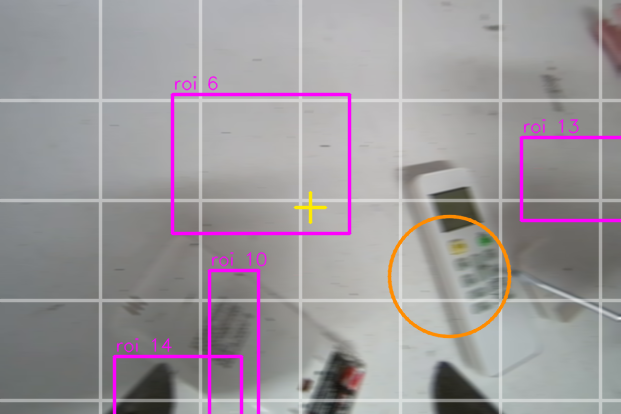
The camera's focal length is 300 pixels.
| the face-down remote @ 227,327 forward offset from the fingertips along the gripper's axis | 2 in |
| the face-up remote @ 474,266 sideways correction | 5 in right |
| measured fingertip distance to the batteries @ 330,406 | 3 in |
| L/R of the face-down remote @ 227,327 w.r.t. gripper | left |
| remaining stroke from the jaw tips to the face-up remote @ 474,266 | 4 in |
